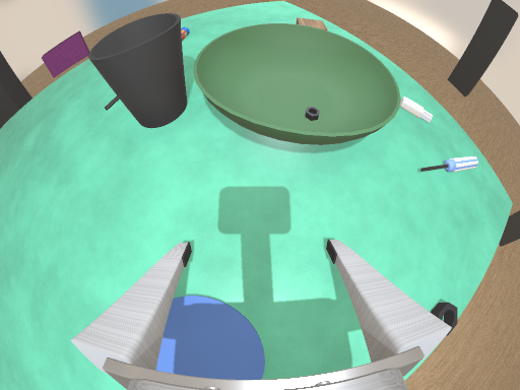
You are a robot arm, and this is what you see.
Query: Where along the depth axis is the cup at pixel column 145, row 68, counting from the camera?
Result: 13 cm
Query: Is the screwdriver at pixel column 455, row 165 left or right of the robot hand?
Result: Right
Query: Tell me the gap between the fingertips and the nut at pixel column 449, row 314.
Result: 18 cm
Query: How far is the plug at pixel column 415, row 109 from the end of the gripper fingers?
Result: 25 cm
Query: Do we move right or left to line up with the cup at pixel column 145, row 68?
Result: Left
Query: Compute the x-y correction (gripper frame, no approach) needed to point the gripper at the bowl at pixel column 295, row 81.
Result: Right by 5 cm, up by 12 cm
